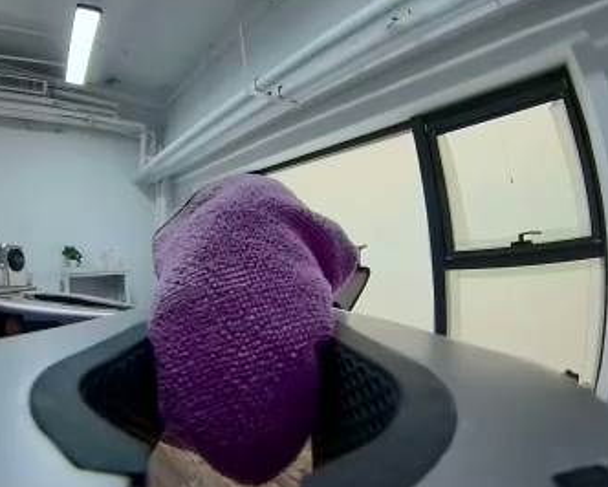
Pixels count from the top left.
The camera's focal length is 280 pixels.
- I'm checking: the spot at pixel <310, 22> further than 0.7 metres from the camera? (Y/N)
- Y
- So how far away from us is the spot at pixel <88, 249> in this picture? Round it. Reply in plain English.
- I'd estimate 3.0 metres.
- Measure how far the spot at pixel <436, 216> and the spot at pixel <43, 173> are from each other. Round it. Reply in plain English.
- 4.2 metres or so.
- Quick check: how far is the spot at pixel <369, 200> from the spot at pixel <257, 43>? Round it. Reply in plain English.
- I get 1.7 metres.
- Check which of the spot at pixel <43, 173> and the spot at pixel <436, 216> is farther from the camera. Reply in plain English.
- The spot at pixel <43, 173> is farther.
